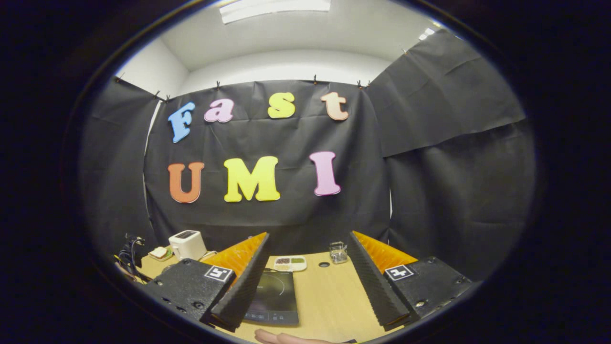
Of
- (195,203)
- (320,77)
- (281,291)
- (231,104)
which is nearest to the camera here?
(281,291)

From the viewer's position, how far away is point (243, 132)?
95.8 cm

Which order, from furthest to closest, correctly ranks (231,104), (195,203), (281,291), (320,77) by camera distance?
(320,77) → (231,104) → (195,203) → (281,291)

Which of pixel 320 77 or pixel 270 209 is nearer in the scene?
pixel 270 209

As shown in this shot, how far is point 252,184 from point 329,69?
1.45 meters

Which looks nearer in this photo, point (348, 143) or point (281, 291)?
point (281, 291)

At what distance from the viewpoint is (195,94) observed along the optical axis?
90.9 centimetres

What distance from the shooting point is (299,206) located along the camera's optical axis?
36.08 inches

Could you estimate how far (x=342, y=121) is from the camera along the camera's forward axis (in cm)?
103.0

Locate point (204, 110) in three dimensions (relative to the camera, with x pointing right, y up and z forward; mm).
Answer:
(-820, 593, 909)

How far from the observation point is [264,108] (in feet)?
3.31

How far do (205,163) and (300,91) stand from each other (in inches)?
37.33

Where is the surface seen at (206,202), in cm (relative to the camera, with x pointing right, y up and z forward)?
(-65.3, -19.9, 82.8)

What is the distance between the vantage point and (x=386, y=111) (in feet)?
2.90

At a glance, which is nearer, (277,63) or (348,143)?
(348,143)

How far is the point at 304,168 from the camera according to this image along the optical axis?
0.95 meters

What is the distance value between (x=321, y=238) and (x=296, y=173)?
501mm

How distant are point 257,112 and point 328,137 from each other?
0.56 metres

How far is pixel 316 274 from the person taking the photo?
55.2 centimetres

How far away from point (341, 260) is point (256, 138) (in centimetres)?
95.7

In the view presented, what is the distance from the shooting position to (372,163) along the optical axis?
955 mm

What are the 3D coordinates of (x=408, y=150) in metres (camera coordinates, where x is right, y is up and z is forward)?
(0.587, 0.164, 0.739)

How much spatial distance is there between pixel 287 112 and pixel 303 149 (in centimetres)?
34.8
